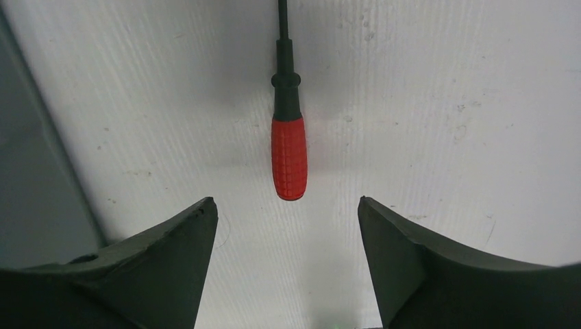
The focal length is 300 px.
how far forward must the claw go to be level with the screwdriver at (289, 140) The screwdriver at (289, 140): 0.042m.
